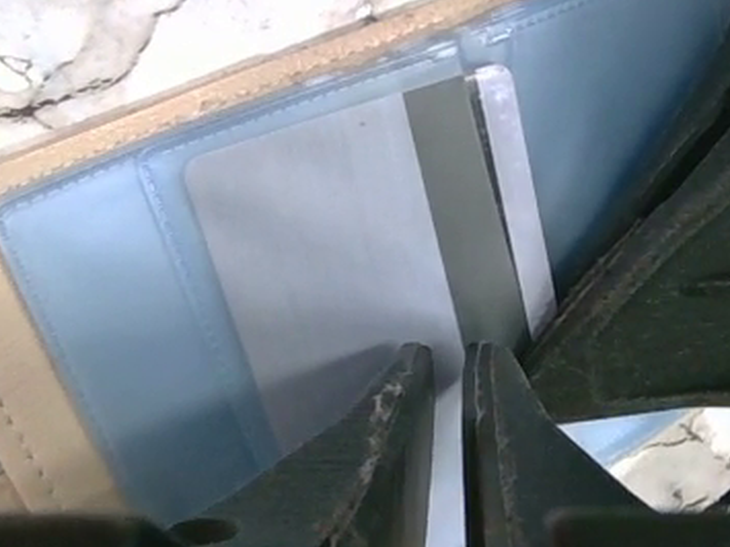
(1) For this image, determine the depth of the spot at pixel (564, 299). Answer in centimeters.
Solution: 15.2 centimeters.
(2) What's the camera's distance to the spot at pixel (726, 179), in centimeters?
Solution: 12.8 centimeters.
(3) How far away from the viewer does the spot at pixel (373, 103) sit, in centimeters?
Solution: 13.9 centimeters.
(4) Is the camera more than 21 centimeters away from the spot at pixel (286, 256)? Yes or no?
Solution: No.
